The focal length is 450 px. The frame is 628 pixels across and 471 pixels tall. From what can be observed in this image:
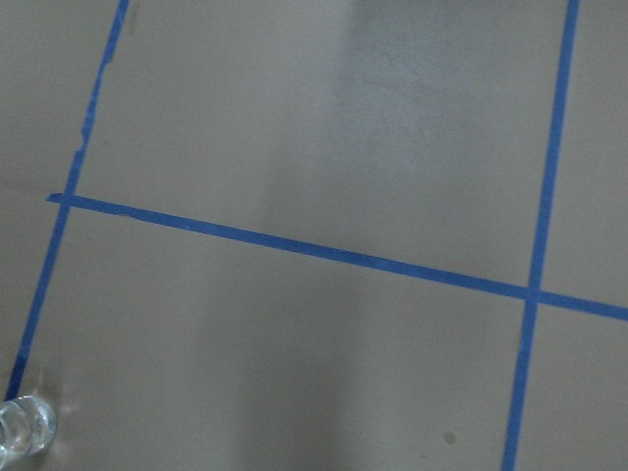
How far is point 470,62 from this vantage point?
0.393 m

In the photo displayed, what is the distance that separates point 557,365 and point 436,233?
139 millimetres

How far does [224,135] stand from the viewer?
0.400 meters

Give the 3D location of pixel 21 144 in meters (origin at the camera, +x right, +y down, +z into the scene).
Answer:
(-0.268, -0.081, 0.412)

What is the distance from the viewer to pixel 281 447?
14.23 inches

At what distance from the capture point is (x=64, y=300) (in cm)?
38.9

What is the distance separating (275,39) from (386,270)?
0.228 m

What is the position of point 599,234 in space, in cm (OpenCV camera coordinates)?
(23.0, 0.0, 36.7)

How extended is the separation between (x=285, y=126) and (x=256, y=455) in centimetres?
27.4

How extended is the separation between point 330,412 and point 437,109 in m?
0.268

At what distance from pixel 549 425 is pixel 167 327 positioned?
315mm

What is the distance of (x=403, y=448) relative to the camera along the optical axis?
13.98 inches

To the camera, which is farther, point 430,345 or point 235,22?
point 235,22

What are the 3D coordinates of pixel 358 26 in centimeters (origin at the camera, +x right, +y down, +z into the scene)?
(3.9, -18.6, 40.5)

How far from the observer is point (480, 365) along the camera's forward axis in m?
0.360

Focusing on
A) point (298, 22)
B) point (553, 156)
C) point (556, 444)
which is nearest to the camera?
point (556, 444)

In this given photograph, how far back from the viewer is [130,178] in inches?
15.76

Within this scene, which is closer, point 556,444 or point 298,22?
point 556,444

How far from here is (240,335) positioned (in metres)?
0.375

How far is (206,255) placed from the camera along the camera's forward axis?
386 millimetres

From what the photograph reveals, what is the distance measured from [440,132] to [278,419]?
273 millimetres

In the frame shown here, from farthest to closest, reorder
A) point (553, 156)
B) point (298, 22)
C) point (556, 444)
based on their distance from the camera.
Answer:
point (298, 22) > point (553, 156) > point (556, 444)

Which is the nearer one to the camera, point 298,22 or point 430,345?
point 430,345
